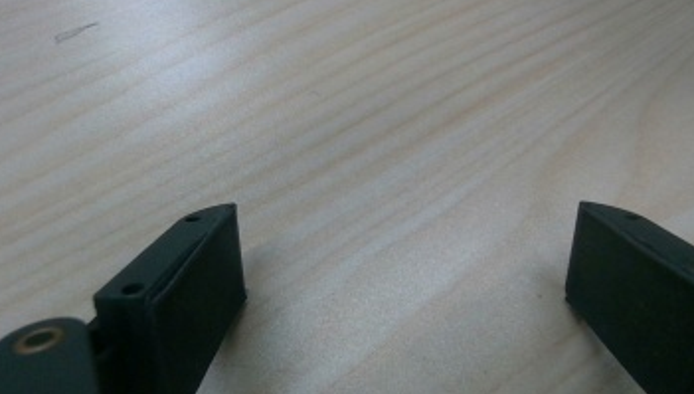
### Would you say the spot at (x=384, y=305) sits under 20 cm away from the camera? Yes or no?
Yes.

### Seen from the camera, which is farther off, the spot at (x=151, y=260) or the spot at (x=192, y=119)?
The spot at (x=192, y=119).

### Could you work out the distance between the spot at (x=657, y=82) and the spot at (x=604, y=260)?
9.0 cm.

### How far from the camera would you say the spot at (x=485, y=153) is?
12.1 cm.

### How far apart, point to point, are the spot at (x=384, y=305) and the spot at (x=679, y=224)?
8.1 cm.

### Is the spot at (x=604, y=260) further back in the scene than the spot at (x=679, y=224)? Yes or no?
No.

